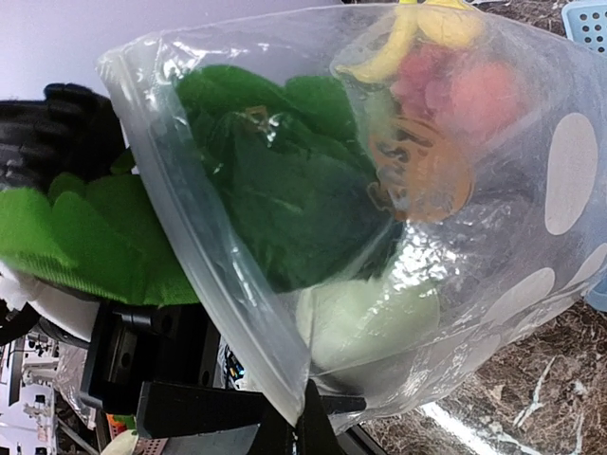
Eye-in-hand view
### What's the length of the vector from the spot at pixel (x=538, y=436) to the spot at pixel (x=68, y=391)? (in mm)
Around 938 millimeters.

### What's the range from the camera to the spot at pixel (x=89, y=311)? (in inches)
It's roughly 4.7 inches from the lens.

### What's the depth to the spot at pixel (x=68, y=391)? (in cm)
It's about 62.5 centimeters away.

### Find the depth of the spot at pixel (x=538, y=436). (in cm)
18.5 centimeters or so.

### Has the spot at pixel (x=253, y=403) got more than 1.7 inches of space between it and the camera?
Yep.

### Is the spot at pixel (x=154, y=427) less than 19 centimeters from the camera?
Yep.

